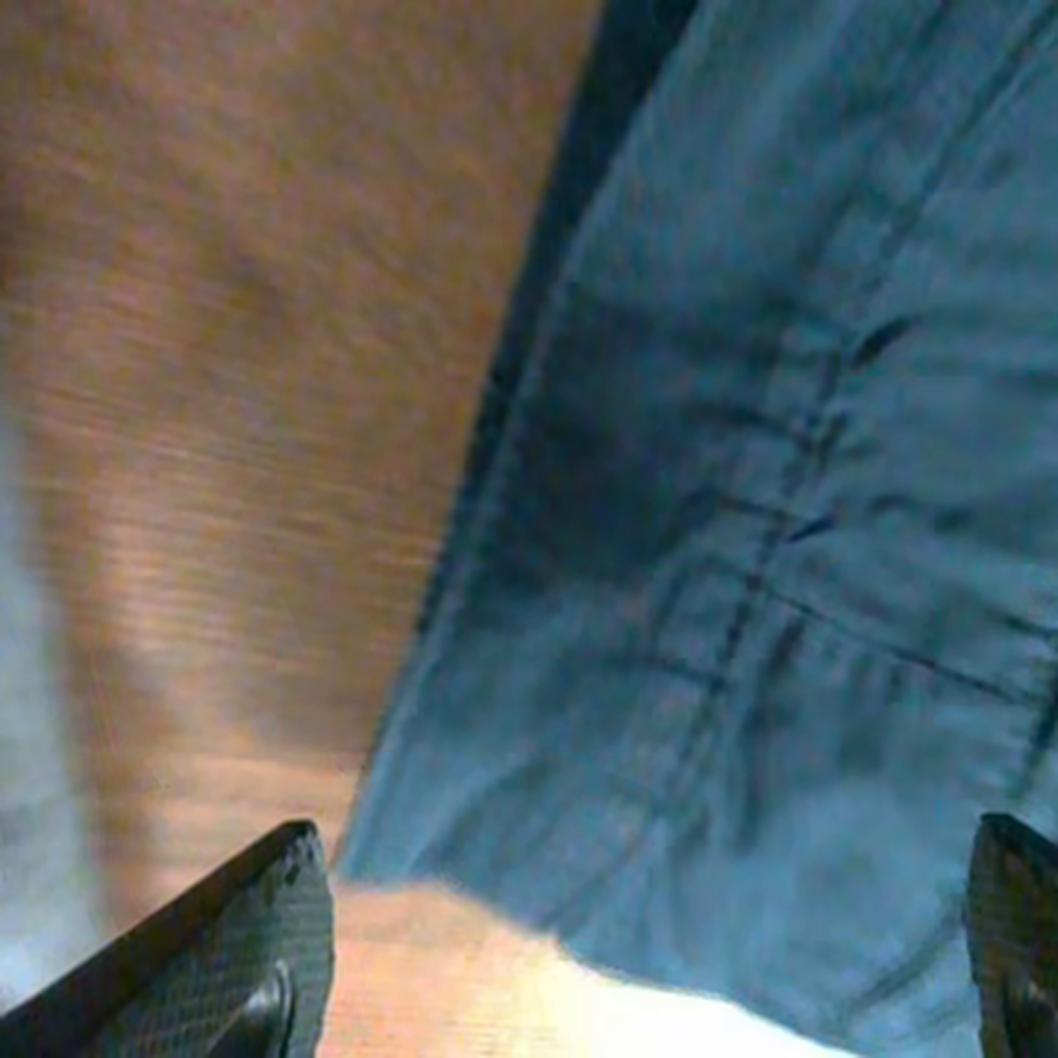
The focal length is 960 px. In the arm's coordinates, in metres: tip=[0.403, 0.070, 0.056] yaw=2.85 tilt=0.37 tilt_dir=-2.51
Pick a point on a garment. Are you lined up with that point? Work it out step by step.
Garment: at (1035, 456)
Going straight down, the gripper lands at: (556, 661)
Offset right in the image ≈ 0.092 m
Offset up in the image ≈ 0.034 m
Image right, in the arm's axes = (cos(yaw), sin(yaw)) = (cos(2.85), sin(2.85)) = (-0.958, 0.287)
Image up, in the arm's axes = (-sin(yaw), cos(yaw)) = (-0.287, -0.958)
Move = offset right * image right + offset up * image up = 0.092 * (-0.958, 0.287) + 0.034 * (-0.287, -0.958) = (-0.098, -0.006) m
New position = tip + move = (0.403, 0.070) + (-0.098, -0.006) = (0.305, 0.064) m
Distance to move = sqrt((-0.098)^2 + (-0.006)^2) = 0.098 m
Lined up (within 0.02 m)? 0.098 >= 0.02, so no
